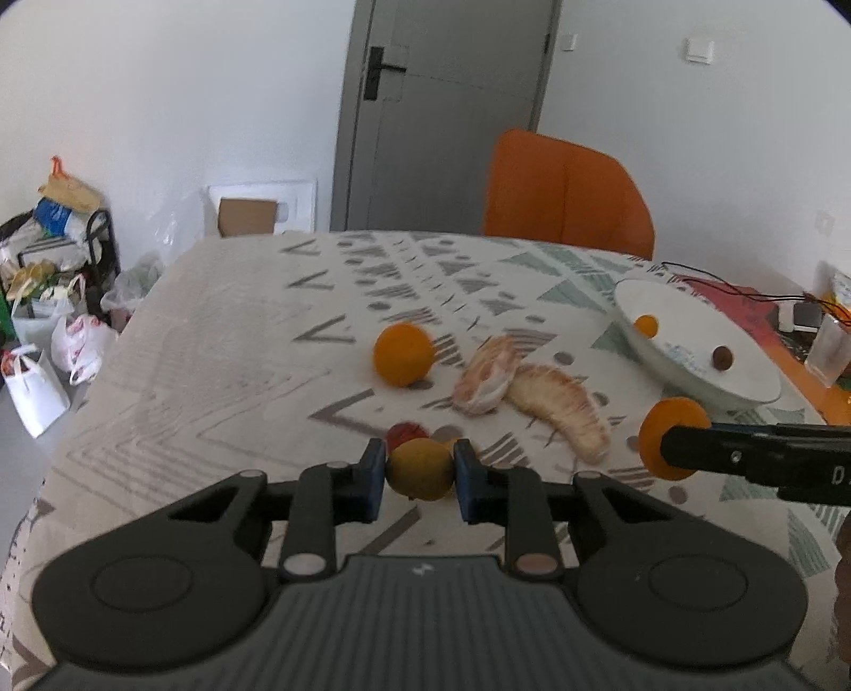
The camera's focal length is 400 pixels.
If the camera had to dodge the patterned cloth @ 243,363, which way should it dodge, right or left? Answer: Right
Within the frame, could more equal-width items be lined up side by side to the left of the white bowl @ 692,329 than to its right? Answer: Yes
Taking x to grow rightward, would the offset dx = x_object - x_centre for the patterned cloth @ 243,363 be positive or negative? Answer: Negative
